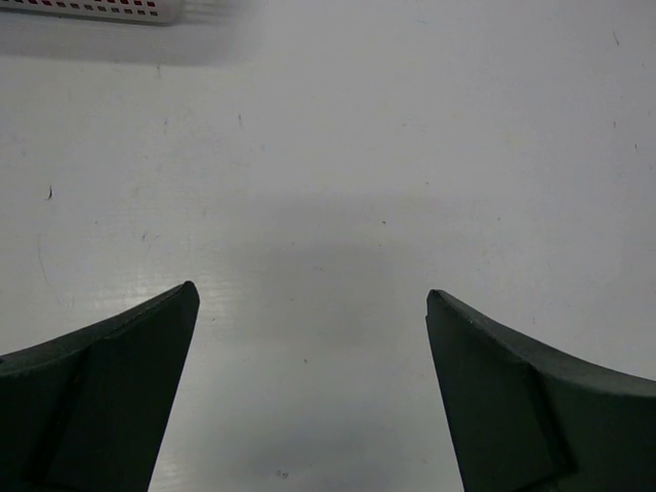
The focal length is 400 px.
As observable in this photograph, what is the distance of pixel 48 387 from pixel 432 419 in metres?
0.320

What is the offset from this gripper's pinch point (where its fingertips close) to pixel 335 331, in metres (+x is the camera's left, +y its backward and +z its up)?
(-0.014, -0.187, -0.052)

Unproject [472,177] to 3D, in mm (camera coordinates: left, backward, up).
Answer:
(-148, -408, 72)

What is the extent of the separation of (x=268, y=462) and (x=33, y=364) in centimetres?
26.5

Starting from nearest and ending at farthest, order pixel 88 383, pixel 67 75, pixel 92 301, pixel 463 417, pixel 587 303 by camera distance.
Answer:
pixel 88 383 → pixel 463 417 → pixel 92 301 → pixel 67 75 → pixel 587 303

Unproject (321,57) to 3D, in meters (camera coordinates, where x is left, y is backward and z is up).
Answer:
(0.005, -0.408, 0.195)

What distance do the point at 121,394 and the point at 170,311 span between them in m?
0.033

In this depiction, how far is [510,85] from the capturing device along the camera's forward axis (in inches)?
17.88

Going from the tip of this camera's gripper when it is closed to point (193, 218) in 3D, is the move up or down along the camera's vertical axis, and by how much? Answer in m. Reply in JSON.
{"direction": "up", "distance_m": 0.043}

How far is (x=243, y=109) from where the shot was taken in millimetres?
373

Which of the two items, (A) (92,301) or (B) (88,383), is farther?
(A) (92,301)

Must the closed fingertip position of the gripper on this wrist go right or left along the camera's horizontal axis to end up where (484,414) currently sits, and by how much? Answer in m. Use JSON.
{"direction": "right", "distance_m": 0.044}

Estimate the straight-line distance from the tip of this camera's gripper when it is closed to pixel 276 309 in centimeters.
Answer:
18.8

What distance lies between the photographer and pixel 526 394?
0.248ft

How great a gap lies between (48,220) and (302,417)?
0.828 ft

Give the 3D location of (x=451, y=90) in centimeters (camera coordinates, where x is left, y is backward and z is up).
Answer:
(-13.6, -43.3, 17.1)

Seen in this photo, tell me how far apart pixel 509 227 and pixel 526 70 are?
0.205 metres

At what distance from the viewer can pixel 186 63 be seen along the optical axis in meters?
0.373

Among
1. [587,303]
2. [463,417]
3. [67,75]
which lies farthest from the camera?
[587,303]

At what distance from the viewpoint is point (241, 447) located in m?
0.298

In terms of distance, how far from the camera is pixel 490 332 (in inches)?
3.97

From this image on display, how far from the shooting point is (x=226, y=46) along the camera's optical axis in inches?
15.26

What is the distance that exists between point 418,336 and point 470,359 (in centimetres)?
25.5

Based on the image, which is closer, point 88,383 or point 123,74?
point 88,383

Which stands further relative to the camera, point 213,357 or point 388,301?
point 388,301

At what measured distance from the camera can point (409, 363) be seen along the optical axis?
34.3cm

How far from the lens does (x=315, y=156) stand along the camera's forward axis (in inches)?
14.80
